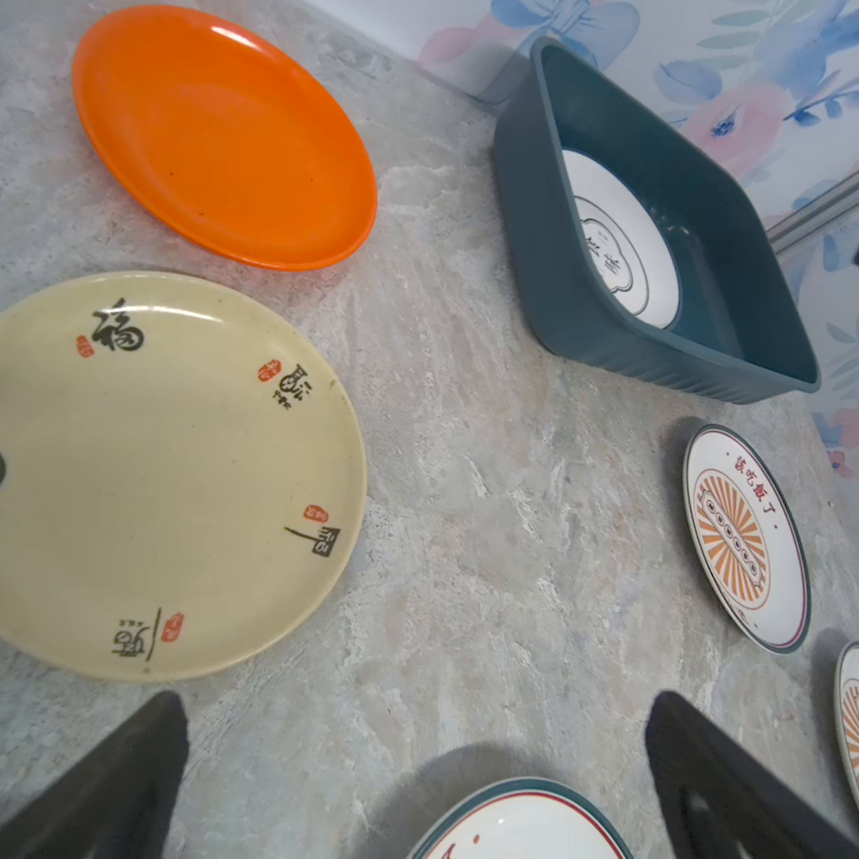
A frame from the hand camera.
Horizontal side of the yellow plate at pixel [139, 460] where the fingertips appear: right
to get centred horizontally in the frame, the round glossy orange plate at pixel [225, 138] needs to go right.
Which way the round glossy orange plate at pixel [225, 138] moves to reach the blue-rimmed plate at pixel [526, 818], left or right in the image: right.
